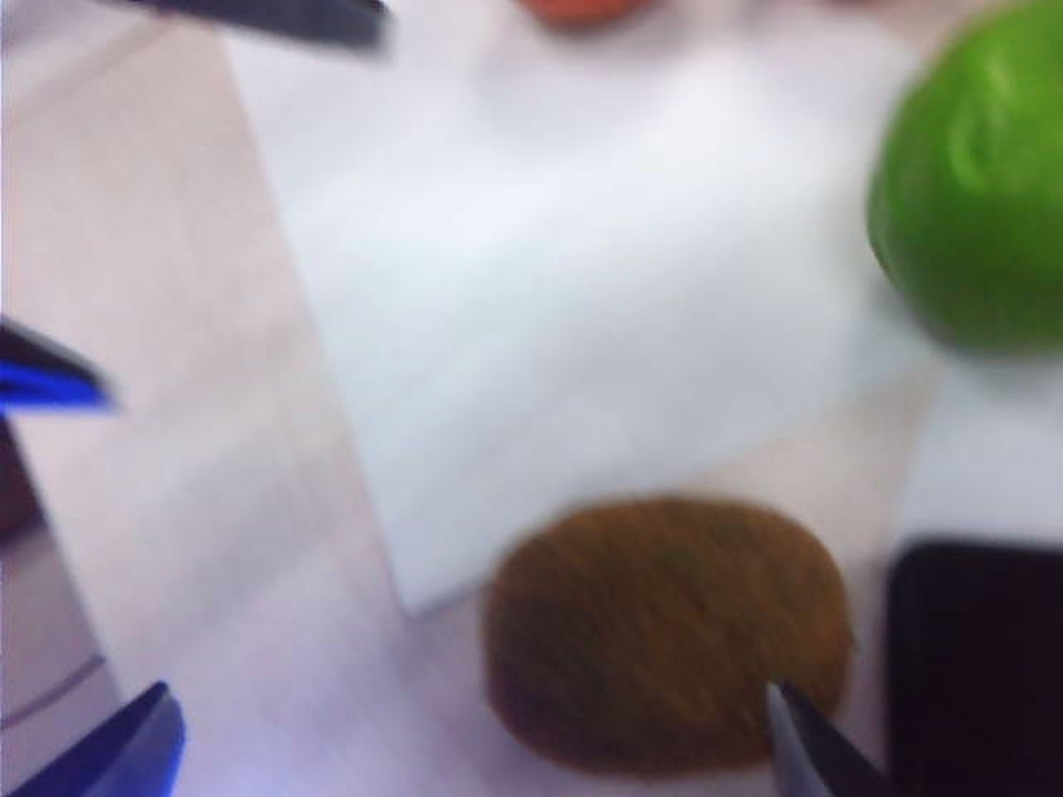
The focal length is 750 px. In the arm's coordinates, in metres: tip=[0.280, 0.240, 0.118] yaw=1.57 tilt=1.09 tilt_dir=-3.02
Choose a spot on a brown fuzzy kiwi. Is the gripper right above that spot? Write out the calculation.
Brown fuzzy kiwi: at (643, 621)
Where the gripper would land: (546, 730)
Gap right in the picture: about 0.019 m
Gap up in the picture: about 0.015 m
Picture right, in the arm's axes = (cos(yaw), sin(yaw)) = (cos(1.57), sin(1.57)) = (0.001, 1.000)
Picture up, in the arm's axes = (-sin(yaw), cos(yaw)) = (-1.000, 0.001)
Move = gap right * picture right + gap up * picture up = 0.019 * (0.001, 1.000) + 0.015 * (-1.000, 0.001) = (-0.015, 0.019) m
Goal = tip + move = (0.280, 0.240) + (-0.015, 0.019) = (0.265, 0.259) m
Distance to move = sqrt((-0.015)^2 + 0.019^2) = 0.024 m
Lined up (within 0.02 m)? 0.024 >= 0.02, so no
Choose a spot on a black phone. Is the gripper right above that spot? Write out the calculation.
Black phone: at (975, 606)
Where the gripper would land: (546, 730)
Gap right in the picture: about 0.081 m
Gap up in the picture: about 0.027 m
Picture right, in the arm's axes = (cos(yaw), sin(yaw)) = (cos(1.57), sin(1.57)) = (0.001, 1.000)
Picture up, in the arm's axes = (-sin(yaw), cos(yaw)) = (-1.000, 0.001)
Move = gap right * picture right + gap up * picture up = 0.081 * (0.001, 1.000) + 0.027 * (-1.000, 0.001) = (-0.027, 0.081) m
Goal = tip + move = (0.280, 0.240) + (-0.027, 0.081) = (0.253, 0.321) m
Distance to move = sqrt((-0.027)^2 + 0.081^2) = 0.085 m
Lined up (within 0.02 m)? 0.085 >= 0.02, so no
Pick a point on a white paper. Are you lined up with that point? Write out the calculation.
White paper: at (588, 269)
Where the gripper would land: (546, 730)
Gap right in the picture: about 0.001 m
Gap up in the picture: about 0.135 m
Picture right, in the arm's axes = (cos(yaw), sin(yaw)) = (cos(1.57), sin(1.57)) = (0.001, 1.000)
Picture up, in the arm's axes = (-sin(yaw), cos(yaw)) = (-1.000, 0.001)
Move = gap right * picture right + gap up * picture up = 0.001 * (0.001, 1.000) + 0.135 * (-1.000, 0.001) = (-0.135, 0.001) m
Goal = tip + move = (0.280, 0.240) + (-0.135, 0.001) = (0.145, 0.241) m
Distance to move = sqrt((-0.135)^2 + 0.001^2) = 0.135 m
Lined up (within 0.02 m)? 0.135 >= 0.02, so no
